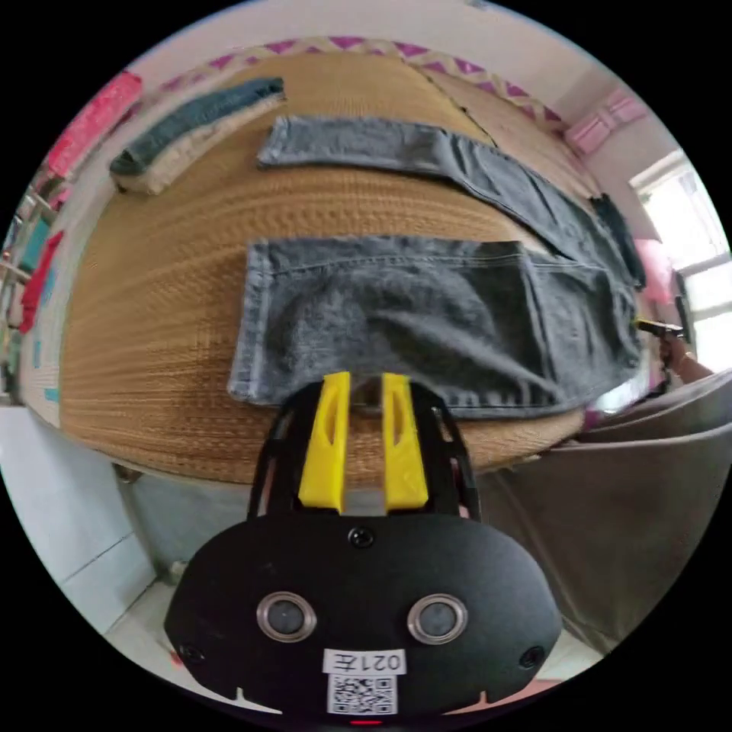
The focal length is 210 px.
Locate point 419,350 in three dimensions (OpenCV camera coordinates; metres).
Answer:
(0.051, -0.022, 0.210)

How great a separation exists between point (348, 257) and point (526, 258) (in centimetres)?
25.1

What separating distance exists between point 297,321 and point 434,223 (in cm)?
21.3

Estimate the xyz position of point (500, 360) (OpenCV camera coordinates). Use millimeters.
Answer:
(150, -13, 217)

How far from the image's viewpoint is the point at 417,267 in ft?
0.71

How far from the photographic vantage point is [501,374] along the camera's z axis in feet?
0.70

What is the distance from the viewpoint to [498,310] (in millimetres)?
229

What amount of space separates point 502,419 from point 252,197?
41.9cm

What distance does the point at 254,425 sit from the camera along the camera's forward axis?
0.19 m

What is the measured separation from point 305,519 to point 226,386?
18.8cm

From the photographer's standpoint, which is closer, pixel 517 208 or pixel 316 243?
pixel 316 243

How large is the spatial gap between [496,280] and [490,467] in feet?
0.75

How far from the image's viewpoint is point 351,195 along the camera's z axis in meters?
0.22

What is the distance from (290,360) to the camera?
0.18m

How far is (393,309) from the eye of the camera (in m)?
0.21

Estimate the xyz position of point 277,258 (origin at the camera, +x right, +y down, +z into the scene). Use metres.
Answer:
(-0.096, -0.119, 0.195)

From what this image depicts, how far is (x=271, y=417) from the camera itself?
0.19 metres

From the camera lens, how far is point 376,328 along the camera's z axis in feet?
0.68

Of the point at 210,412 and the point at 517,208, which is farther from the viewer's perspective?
the point at 517,208

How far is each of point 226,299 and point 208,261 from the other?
2.60 inches

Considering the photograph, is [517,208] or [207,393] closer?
[207,393]
